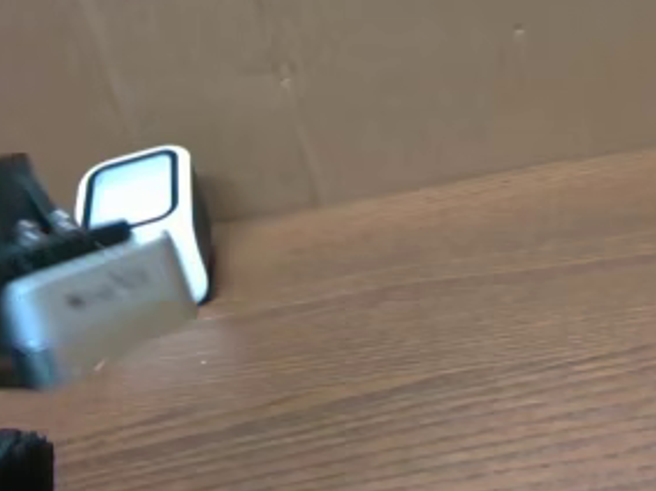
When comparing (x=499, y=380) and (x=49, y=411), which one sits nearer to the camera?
(x=499, y=380)

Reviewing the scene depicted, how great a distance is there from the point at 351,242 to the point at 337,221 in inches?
1.66

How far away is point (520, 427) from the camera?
359 mm

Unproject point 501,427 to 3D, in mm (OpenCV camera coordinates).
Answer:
(85, 88, 364)

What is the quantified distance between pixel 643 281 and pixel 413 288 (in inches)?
5.74

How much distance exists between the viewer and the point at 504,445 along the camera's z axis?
13.92 inches

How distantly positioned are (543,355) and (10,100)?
508 millimetres

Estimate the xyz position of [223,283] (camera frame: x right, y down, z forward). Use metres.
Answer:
(-0.076, 0.028, 0.582)

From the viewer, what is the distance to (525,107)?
1.925 feet

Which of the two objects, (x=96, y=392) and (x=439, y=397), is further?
(x=96, y=392)

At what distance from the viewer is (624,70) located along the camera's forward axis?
21.91 inches

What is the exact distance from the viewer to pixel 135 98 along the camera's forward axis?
0.648 metres

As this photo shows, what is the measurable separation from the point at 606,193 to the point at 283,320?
0.252m

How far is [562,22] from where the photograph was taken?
548 millimetres

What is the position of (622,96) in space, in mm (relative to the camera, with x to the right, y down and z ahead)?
(233, -118, 566)

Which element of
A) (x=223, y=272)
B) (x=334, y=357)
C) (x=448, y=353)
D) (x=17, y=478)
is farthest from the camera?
(x=223, y=272)

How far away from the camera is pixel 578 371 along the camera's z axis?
380mm

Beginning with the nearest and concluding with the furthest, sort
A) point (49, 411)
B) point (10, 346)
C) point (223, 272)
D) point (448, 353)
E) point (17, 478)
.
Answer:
point (17, 478) → point (10, 346) → point (448, 353) → point (49, 411) → point (223, 272)

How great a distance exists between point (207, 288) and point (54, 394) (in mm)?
119

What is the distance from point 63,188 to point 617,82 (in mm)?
491

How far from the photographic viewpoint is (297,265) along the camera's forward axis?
57.4 cm

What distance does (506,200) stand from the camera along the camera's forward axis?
1.876ft

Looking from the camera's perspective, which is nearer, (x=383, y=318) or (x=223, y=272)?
(x=383, y=318)
